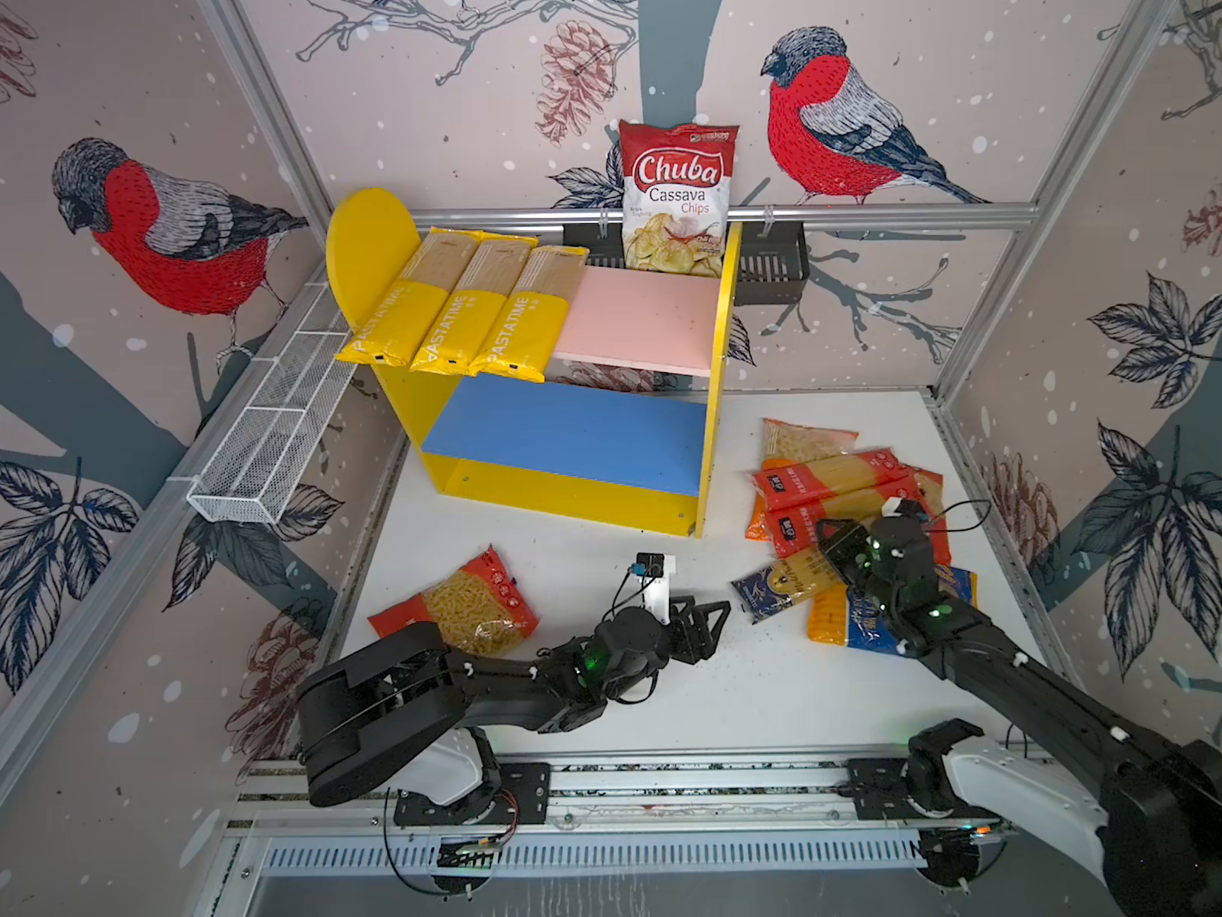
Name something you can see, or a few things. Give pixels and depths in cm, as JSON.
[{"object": "yellow pink blue shelf", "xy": [622, 426], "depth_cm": 98.7}, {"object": "orange macaroni bag", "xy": [783, 442], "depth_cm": 108.7}, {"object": "Chuba cassava chips bag", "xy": [677, 177], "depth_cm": 85.8}, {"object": "white wire basket", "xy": [248, 477], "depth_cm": 70.7}]
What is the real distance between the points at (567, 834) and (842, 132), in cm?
108.9
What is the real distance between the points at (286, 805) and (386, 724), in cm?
50.2
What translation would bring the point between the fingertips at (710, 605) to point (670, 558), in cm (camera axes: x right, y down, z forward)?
-6.1, -8.1, -6.0
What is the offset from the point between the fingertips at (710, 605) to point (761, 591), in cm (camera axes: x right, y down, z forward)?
9.1, 0.3, 9.0
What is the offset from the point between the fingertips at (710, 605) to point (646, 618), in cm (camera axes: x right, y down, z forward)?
-9.2, -3.2, -15.8
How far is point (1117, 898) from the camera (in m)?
0.438
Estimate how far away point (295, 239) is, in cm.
88.4
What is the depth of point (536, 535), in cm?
101.4
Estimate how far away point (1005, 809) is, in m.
0.566
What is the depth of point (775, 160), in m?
0.911
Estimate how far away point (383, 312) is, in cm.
74.7
